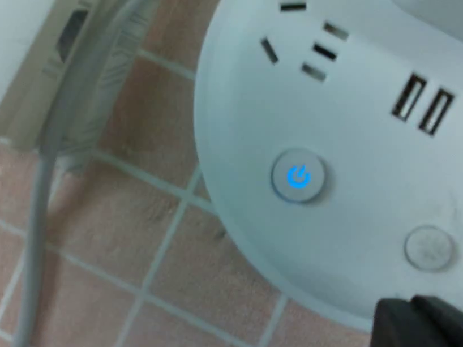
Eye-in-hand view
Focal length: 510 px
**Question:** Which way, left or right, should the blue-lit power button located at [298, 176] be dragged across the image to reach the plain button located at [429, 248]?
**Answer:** right

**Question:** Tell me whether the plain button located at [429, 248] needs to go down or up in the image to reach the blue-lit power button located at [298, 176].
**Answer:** up

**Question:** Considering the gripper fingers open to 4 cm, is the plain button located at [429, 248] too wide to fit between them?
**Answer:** No

